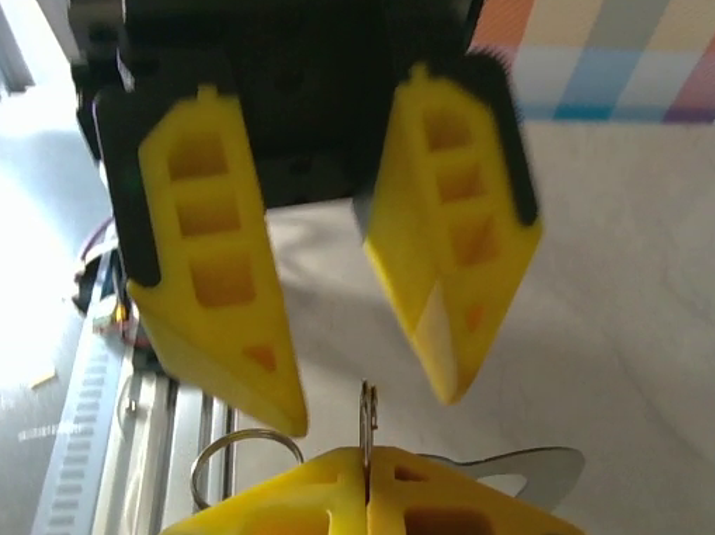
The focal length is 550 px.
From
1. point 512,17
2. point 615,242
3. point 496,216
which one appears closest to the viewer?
point 496,216

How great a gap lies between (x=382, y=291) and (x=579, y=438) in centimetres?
21.6

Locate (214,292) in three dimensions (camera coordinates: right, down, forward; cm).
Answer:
(-2.6, 0.5, 10.0)

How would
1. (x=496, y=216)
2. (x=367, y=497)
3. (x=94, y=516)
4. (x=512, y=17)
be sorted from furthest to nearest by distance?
(x=512, y=17) → (x=94, y=516) → (x=496, y=216) → (x=367, y=497)

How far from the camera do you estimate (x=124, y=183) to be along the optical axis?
0.097 meters

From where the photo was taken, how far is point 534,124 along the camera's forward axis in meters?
0.732

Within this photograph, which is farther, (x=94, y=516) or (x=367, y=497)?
(x=94, y=516)

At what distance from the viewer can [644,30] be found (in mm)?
710

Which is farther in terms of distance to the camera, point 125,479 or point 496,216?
point 125,479

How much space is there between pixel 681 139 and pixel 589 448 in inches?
19.60

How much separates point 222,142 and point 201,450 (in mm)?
377

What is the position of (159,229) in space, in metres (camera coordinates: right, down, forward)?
(-0.034, -0.007, 0.096)

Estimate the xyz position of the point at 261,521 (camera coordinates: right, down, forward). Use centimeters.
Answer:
(-1.2, 3.3, 7.1)

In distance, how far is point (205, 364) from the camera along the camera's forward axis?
95mm

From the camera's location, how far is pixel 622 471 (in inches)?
17.54

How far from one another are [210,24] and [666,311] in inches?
22.31

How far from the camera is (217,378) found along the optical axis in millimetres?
97

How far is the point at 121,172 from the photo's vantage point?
3.83 inches

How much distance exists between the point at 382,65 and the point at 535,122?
2.207ft

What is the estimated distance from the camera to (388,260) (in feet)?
0.454

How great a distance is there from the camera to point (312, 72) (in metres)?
0.128
